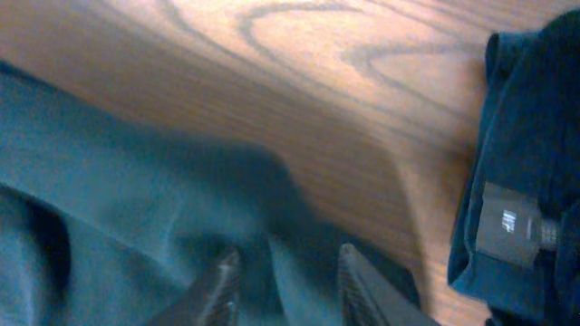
Q1. How far ahead of the fingertips is the navy blue garment at (528, 141), measured along the gripper's pointing direction? In inches, please. Return JSON.
A1. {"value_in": 3.3}

Q2. Side offset from my fingertips to the small grey tag? In inches, please. Return JSON. Use signs: + is left.
A2. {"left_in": -4.8}

Q3. Is the tool tip left of the navy blue garment at (528, 141)? Return JSON.
A3. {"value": true}

Q4. Is the small grey tag beyond where the jaws end up after a 3 inches advance along their pointing direction? Return JSON.
A4. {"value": false}

Q5. Tell me the up/down offset of the navy blue garment at (528, 141) relative to the end effector's line of sight in the wrist image. In inches, please. Return JSON. Use signs: + is up.
A5. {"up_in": 0.5}

